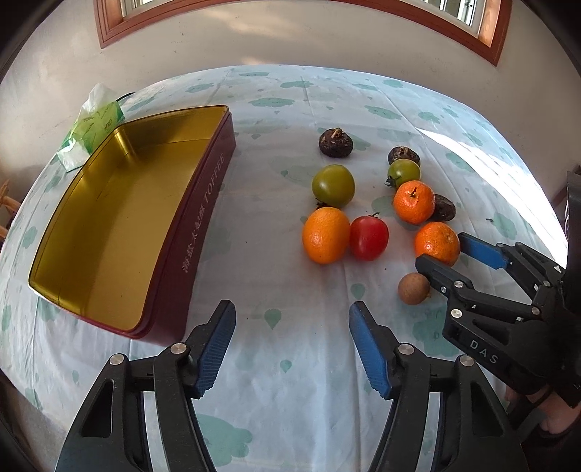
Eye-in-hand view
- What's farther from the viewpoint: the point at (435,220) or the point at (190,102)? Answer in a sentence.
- The point at (190,102), it's more distant.
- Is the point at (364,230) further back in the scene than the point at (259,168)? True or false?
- False
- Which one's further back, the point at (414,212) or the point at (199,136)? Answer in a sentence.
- The farther one is the point at (199,136).
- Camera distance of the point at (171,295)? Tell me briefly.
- 0.121 m from the camera.
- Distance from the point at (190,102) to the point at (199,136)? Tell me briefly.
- Roughly 0.163 m in a straight line.
